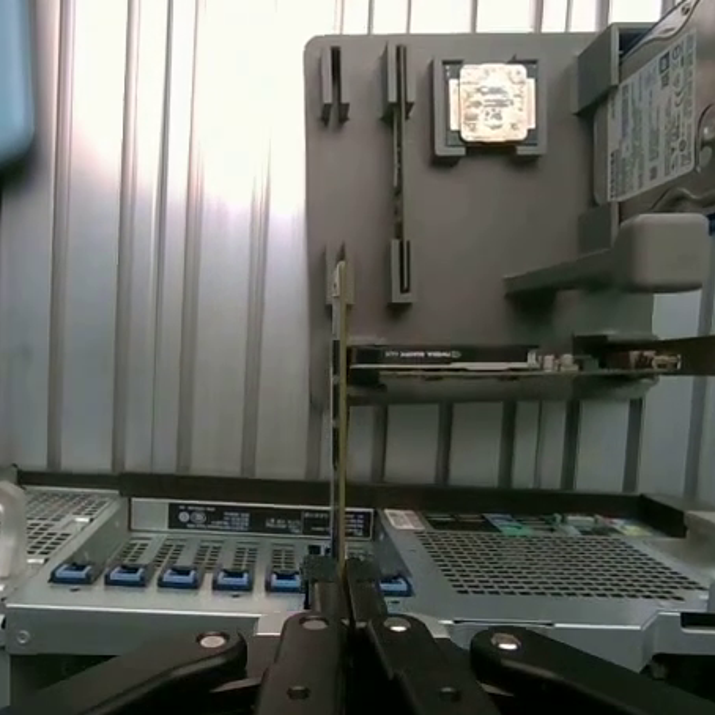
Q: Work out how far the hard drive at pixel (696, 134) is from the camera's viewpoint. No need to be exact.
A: 269mm
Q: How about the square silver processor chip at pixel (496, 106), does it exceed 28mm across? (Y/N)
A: Y
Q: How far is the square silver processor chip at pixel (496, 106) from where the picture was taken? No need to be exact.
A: 349mm
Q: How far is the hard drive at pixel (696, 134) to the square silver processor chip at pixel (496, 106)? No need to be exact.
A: 112mm
